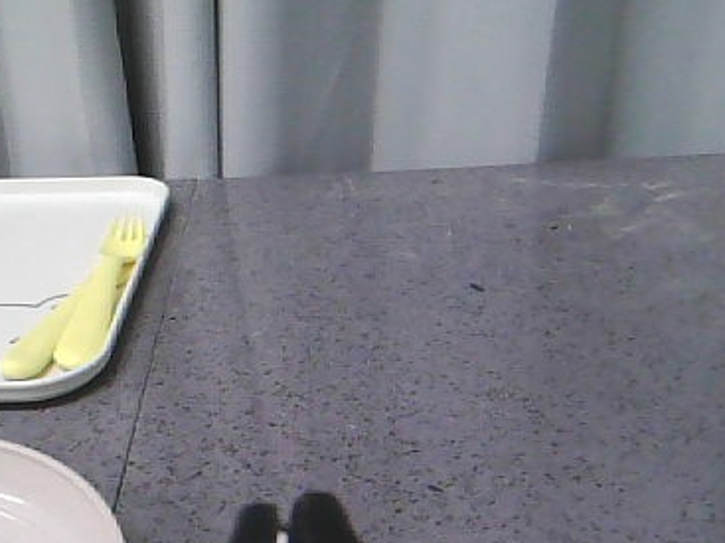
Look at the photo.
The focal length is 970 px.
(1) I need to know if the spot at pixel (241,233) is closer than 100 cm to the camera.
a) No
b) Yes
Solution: b)
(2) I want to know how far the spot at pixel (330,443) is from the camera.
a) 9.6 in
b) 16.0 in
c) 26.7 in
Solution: b)
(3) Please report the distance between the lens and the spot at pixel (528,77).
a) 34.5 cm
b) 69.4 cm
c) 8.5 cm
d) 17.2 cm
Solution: b)
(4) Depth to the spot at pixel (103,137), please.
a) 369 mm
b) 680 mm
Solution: b)
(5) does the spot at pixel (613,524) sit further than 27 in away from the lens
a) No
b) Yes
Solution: a)
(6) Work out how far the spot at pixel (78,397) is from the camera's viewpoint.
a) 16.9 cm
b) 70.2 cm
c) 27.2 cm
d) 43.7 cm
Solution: d)
